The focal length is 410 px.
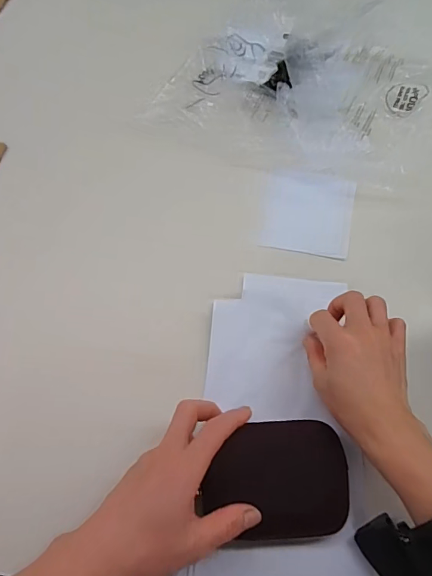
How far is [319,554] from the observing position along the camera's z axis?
1.077 ft

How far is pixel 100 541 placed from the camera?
0.266 m

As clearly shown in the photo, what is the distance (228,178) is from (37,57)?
0.375m

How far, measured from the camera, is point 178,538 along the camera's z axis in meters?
0.272

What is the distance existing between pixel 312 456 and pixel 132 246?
0.948ft

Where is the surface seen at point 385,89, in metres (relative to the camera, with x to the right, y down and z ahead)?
(0.233, -0.274, 0.551)

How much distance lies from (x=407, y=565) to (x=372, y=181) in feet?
1.259

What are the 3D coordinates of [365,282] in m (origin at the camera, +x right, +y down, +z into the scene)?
(0.162, -0.007, 0.439)

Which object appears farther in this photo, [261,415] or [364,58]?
[364,58]

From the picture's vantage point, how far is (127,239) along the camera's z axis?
18.82 inches

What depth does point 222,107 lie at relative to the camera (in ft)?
1.797

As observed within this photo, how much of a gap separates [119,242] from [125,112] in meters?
0.196

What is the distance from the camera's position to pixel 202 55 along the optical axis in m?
0.589

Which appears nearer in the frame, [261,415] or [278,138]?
[261,415]

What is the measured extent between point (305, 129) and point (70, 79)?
36.2cm

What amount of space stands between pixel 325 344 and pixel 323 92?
36.3cm

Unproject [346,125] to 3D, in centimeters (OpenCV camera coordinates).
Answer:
(17.2, -21.3, 52.8)

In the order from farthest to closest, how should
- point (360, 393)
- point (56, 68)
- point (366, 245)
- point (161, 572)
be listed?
point (56, 68) → point (366, 245) → point (360, 393) → point (161, 572)

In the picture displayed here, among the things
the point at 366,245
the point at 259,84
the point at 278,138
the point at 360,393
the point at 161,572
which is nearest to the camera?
the point at 161,572

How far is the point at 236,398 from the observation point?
37.4cm

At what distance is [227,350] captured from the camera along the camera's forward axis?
397mm

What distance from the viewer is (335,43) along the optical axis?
0.571 meters
